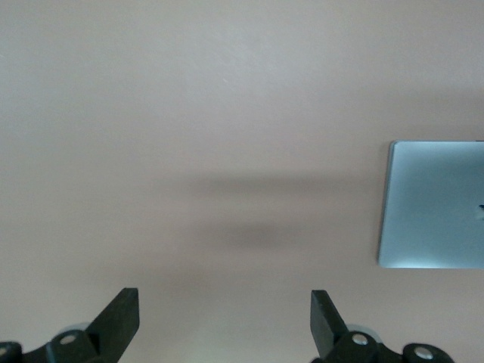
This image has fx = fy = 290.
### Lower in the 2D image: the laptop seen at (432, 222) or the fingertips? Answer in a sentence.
In the 2D image, the fingertips appear lower than the laptop seen at (432, 222).

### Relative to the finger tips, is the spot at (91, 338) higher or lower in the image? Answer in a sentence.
In the image, the spot at (91, 338) appears lower than the finger tips.

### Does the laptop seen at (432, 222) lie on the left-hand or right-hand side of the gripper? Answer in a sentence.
Aligning the TCP with the laptop seen at (432, 222) requires a shift to the right.

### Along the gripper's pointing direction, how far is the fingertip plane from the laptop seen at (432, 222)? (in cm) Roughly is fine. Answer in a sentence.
Moving straight along its axis, the tool tip reaches the level of the laptop seen at (432, 222) after 30 cm.

